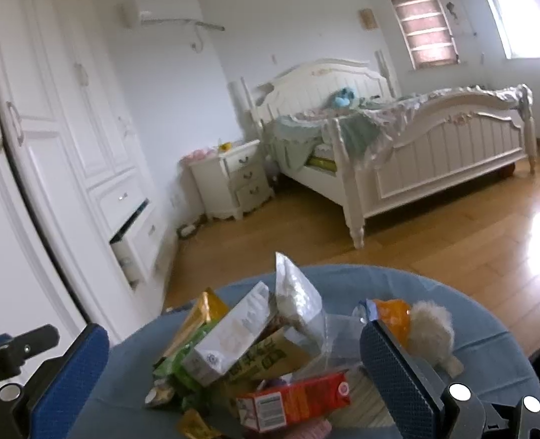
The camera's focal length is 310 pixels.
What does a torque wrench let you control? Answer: How tightly a fastener is turned
Work out how far the white carton at (228, 344) is from the camera's viewpoint. In metres, please. A rough figure will do. Answer: 0.3
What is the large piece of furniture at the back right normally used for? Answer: It is normally used for sleeping.
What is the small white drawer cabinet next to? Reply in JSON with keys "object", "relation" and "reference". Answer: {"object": "small white drawer cabinet", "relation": "next to", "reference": "bed"}
Can you estimate how far the spot at pixel (400, 296) is from the spot at pixel (436, 87), in metres? A rough figure will do. Answer: 4.0
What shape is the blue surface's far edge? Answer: The far edge of the blue surface is curved.
From where this photo was taken, how far away is the red carton at (293, 401), in metres? A rough figure will do. Answer: 0.2
